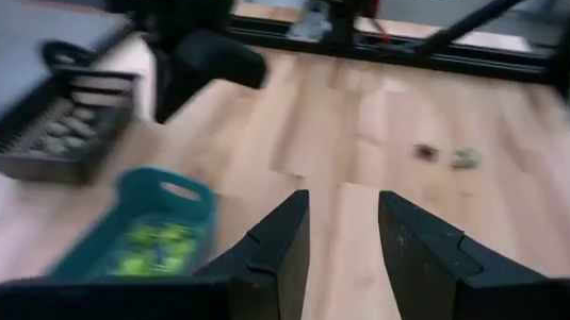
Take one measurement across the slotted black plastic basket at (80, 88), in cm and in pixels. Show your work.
Physical size ≈ 15.2 cm
Edge pixels: (21, 178), (95, 70)
Apparent size = √((95 - 21)² + (178 - 70)²) = 131 px
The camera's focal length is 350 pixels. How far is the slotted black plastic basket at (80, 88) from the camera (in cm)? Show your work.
Distance = focal length · physical size / apparent size = 350 · 15.2 / 131 = 40.6 cm
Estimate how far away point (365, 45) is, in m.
0.588
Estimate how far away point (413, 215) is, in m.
0.086
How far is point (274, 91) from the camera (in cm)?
50.4
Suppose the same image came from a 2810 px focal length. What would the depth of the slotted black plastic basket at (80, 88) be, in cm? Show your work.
Distance = focal length · physical size / apparent size = 2810 · 15.2 / 131 = 326.0 cm
